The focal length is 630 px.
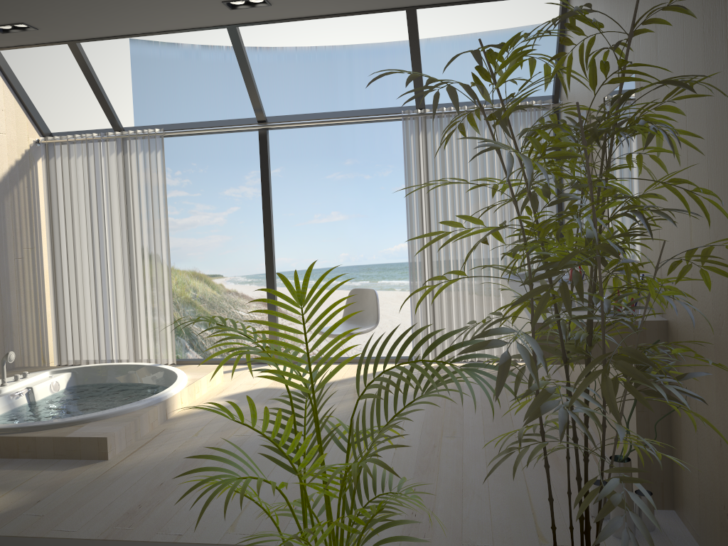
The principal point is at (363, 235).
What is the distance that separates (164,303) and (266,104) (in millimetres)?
10660

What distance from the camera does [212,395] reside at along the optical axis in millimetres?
4585

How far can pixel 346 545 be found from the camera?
1.58 m

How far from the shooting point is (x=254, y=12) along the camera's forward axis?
4.53 m

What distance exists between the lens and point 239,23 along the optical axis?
15.7ft

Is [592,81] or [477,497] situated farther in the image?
[477,497]

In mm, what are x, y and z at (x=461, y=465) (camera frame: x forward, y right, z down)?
(3106, 482, 1135)

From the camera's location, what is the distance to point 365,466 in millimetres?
1277

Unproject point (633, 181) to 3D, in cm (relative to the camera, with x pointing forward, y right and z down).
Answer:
(298, 127, -25)

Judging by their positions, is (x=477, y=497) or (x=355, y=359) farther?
(x=355, y=359)

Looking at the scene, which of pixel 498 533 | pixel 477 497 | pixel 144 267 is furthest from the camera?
pixel 144 267

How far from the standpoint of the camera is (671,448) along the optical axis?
8.35ft

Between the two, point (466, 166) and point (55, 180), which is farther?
point (55, 180)

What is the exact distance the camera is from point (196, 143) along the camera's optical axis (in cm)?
1495

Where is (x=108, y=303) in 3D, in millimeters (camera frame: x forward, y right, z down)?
(5665, -2301, 612)

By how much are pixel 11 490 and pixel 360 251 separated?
504 inches

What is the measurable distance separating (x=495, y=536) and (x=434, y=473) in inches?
25.0

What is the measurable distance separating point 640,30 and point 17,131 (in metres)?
5.36

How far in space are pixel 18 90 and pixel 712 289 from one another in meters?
5.49

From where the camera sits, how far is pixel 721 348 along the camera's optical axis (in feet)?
6.57

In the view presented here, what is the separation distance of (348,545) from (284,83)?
14.8 meters

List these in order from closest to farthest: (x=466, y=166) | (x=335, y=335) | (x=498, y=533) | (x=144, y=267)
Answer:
(x=498, y=533) → (x=335, y=335) → (x=466, y=166) → (x=144, y=267)

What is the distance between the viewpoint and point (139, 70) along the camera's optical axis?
47.0 ft
